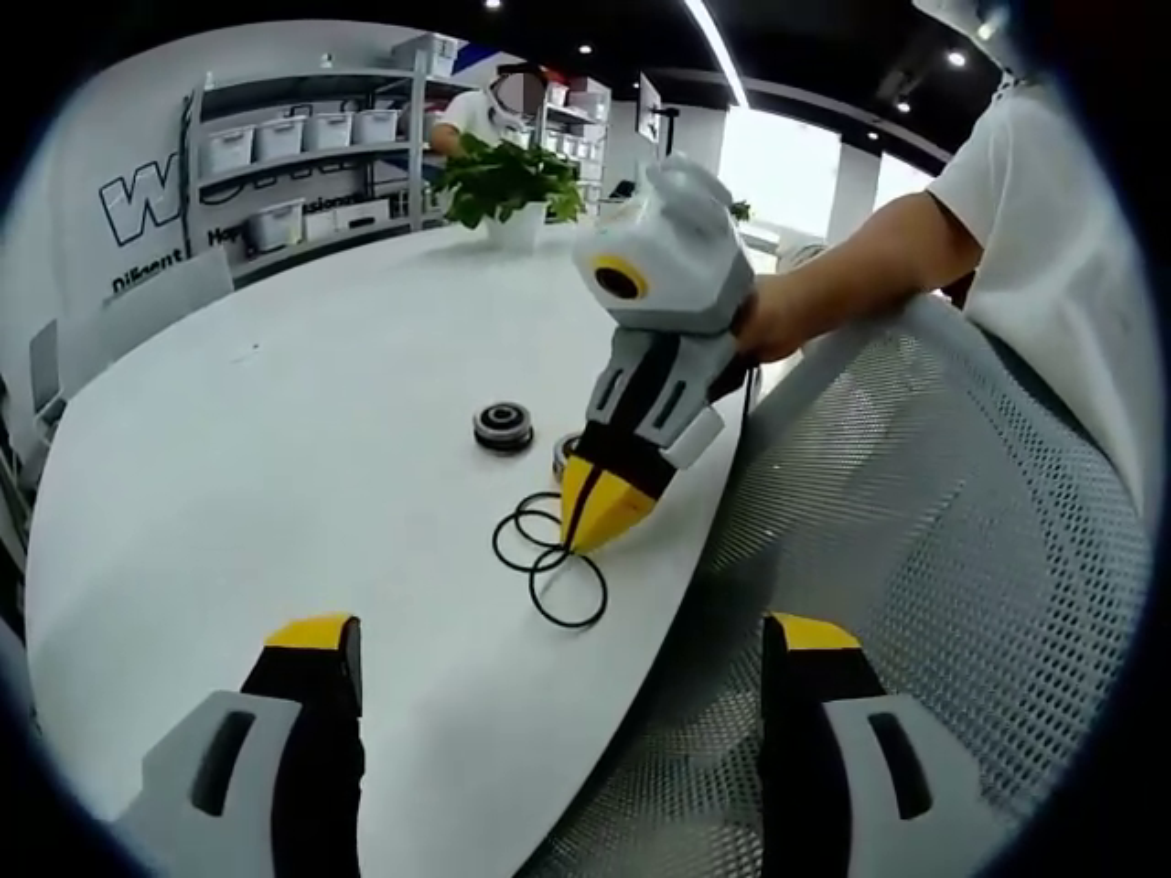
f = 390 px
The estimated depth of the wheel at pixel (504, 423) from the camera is 10.4 in.
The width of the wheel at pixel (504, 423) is 1.6 in.
